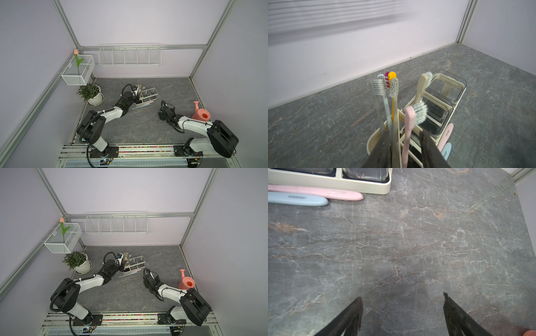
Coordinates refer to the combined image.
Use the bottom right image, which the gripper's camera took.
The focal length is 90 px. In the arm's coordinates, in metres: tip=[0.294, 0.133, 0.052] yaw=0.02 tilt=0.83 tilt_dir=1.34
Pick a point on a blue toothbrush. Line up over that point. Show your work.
Blue toothbrush: at (296, 199)
Where the gripper would land: (395, 298)
Error right in the picture ≈ -0.140 m
Error up in the picture ≈ 0.115 m
Picture right, in the arm's axes = (cos(yaw), sin(yaw)) = (cos(0.02), sin(0.02)) = (1.000, 0.020)
Picture up, in the arm's axes = (-sin(yaw), cos(yaw)) = (-0.020, 1.000)
Move = error right · picture right + error up · picture up = -0.140 · (1.000, 0.020) + 0.115 · (-0.020, 1.000) = (-0.142, 0.112) m
Goal = tip + move = (0.294, 0.133) + (-0.142, 0.112) = (0.152, 0.245) m
Distance to move = √((-0.142)² + 0.112²) = 0.181 m
Lined up already (within 0.02 m)? 0.181 ≥ 0.02, so no
